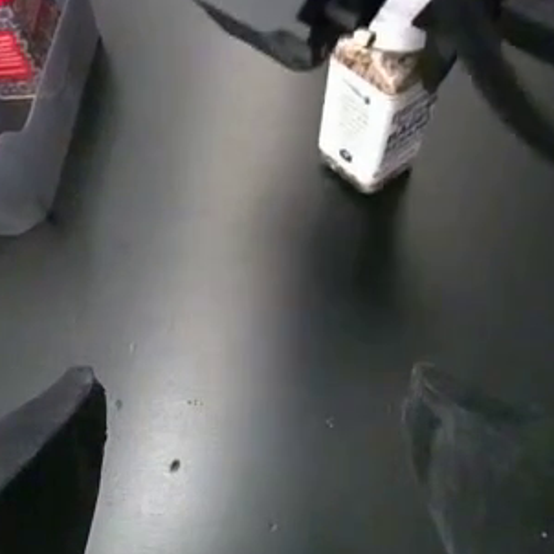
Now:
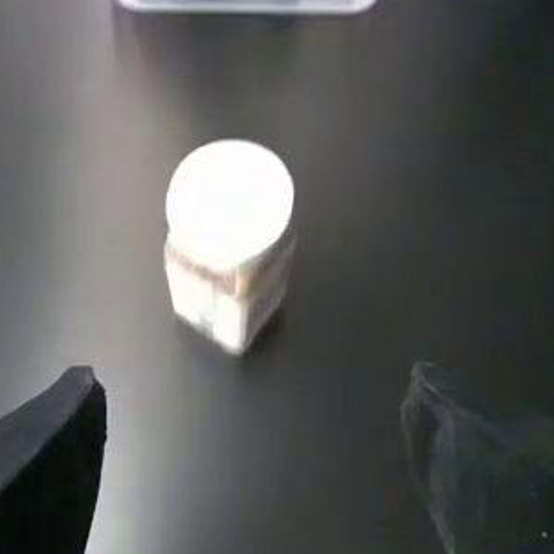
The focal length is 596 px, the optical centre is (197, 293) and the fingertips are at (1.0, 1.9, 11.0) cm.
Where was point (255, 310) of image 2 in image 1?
[394, 143]
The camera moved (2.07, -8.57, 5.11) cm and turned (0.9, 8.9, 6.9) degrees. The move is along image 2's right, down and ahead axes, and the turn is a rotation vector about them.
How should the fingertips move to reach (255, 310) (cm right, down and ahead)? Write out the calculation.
Same point in image 1: (394, 143)
Lens distortion: small
Without the rotation = (394, 143) rotated by (-0.9, -8.9, -6.9) degrees = (277, 142)
Parallax in y = 142 − 310 = -168 px
Pixels from centre = 142 − 293 = -151 px
Depth = (focal length × move down − pixels from centre × move ahead) / parallax = (596 × (-8.57) − (-151) × 5.11) / (-168) = (-5107.72 − (-771.61)) / (-168) = -4336.11 / (-168) = 25.8 cm
Right of the camera = (x − centre x) × depth / focal length = (255 − 197) × 25.8 / 596 = 2.5 cm
Down from the camera = (y − centre y) × depth / focal length = (310 − 293) × 25.8 / 596 = 0.7 cm
Offset = (right, down, depth) − fingertips = (2.5, 0.7, 25.8) − (1.0, 1.9, 11.0) = (1.5, -1.2, 14.8) cm
Is that point where the fingertips would close? no
